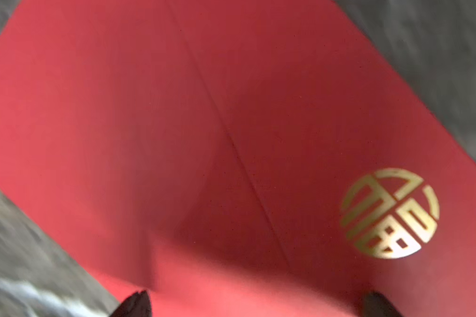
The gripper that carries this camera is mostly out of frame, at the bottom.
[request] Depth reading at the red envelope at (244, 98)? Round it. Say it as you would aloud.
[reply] Eight centimetres
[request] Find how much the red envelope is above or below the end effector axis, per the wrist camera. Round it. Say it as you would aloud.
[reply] Six centimetres up
